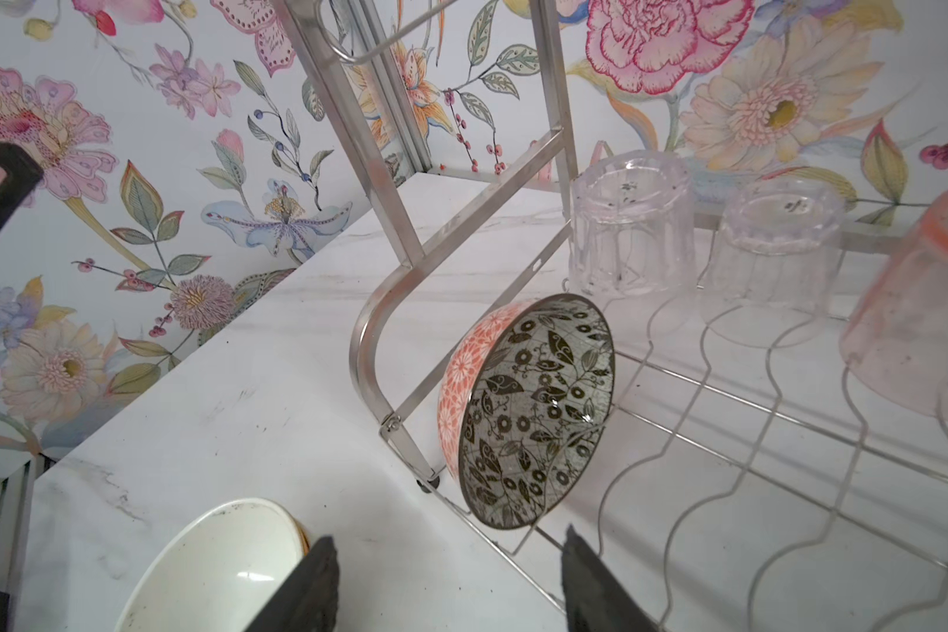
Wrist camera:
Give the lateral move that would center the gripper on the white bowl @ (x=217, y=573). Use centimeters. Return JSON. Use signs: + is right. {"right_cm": -14.7}
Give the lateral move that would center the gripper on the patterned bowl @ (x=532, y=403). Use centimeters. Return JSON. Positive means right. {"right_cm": 5.8}
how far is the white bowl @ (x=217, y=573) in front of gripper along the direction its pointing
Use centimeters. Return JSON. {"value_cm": 10.3}
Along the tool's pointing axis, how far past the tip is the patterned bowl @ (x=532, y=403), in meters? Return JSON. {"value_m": 0.143}
